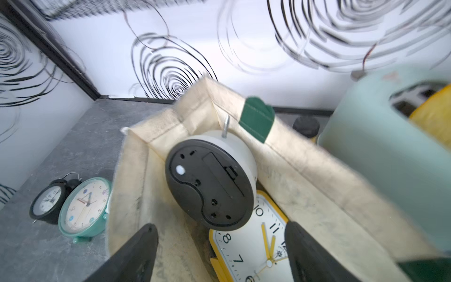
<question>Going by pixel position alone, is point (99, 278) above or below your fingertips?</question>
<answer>Point (99, 278) appears below the fingertips in the camera image.</answer>
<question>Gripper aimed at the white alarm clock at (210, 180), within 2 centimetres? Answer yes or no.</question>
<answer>no</answer>
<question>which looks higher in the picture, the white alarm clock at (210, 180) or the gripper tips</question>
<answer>In the picture, the white alarm clock at (210, 180) appears higher than the gripper tips.</answer>
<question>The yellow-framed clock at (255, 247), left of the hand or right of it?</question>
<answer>Looks like right.</answer>
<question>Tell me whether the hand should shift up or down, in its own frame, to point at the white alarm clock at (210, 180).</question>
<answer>In the gripper frame, pointing straight at the white alarm clock at (210, 180) requires the gripper to move down.</answer>
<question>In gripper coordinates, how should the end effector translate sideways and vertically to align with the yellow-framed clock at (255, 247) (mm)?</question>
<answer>The gripper should go 44 millimetres to the right and 115 millimetres down.</answer>
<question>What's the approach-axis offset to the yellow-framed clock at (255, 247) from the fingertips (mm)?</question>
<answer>Around 61 millimetres to go.</answer>
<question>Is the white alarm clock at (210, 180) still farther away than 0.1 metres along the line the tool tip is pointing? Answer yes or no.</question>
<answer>no</answer>
